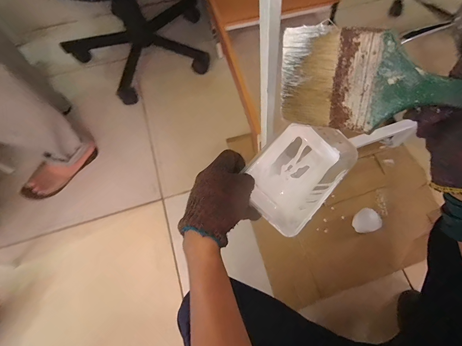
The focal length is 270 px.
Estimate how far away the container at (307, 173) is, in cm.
42.6
